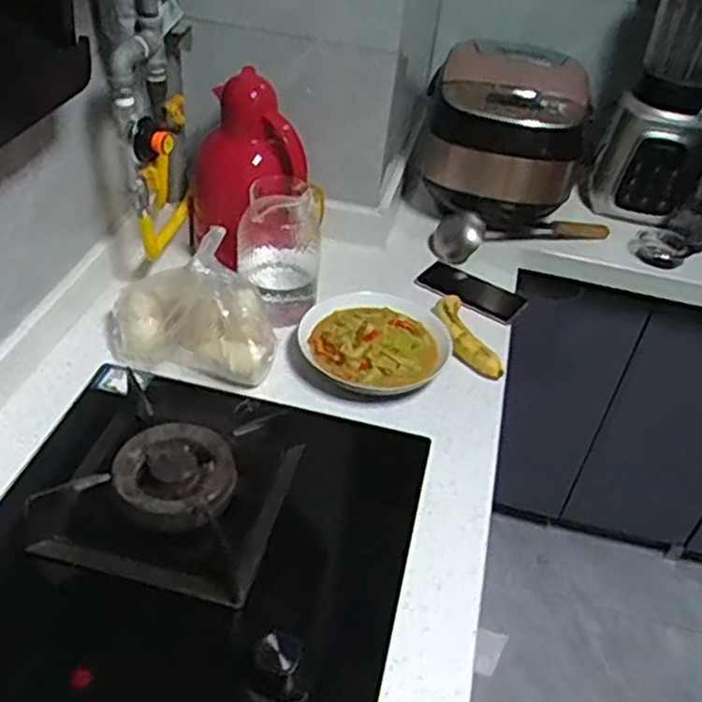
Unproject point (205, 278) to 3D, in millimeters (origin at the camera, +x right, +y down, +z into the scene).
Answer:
(-165, -82, 850)

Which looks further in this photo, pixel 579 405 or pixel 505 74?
pixel 579 405

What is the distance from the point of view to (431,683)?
0.667 meters

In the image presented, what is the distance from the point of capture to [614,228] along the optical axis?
4.062 feet

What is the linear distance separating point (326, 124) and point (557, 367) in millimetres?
639

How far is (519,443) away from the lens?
1.577 m

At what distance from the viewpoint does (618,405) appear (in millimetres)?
1442

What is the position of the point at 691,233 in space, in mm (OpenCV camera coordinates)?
(543, -187, 1194)

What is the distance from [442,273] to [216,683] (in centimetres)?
67.7

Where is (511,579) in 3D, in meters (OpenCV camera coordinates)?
(0.335, 0.478, 1.562)

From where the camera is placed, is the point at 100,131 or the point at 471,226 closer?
the point at 100,131

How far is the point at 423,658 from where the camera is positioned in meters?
0.683

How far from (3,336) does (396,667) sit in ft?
1.882

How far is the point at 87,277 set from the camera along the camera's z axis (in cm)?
100.5

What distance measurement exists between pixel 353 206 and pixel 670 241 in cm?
50.4

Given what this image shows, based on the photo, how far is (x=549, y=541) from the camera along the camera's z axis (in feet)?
5.379

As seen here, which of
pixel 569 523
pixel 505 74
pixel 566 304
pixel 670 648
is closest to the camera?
pixel 505 74

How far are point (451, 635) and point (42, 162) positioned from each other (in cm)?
68.3

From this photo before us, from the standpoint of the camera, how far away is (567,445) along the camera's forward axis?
5.072ft

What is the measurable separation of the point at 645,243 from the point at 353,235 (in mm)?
470

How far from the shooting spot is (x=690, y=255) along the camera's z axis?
1169mm

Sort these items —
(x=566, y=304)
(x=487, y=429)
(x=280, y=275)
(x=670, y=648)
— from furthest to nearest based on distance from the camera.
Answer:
(x=670, y=648), (x=566, y=304), (x=280, y=275), (x=487, y=429)

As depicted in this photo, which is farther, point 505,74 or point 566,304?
point 566,304
